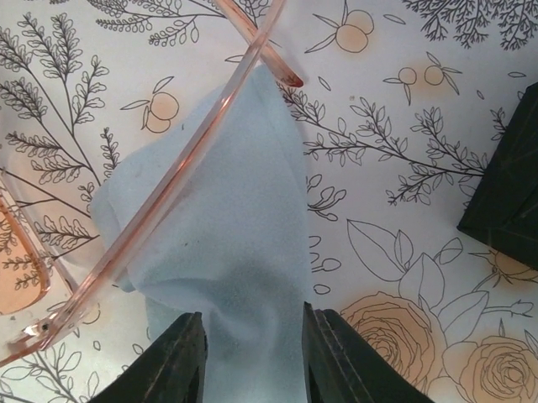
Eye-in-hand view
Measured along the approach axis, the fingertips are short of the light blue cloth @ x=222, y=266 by 2 centimetres.
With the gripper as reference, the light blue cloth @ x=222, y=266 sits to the left.
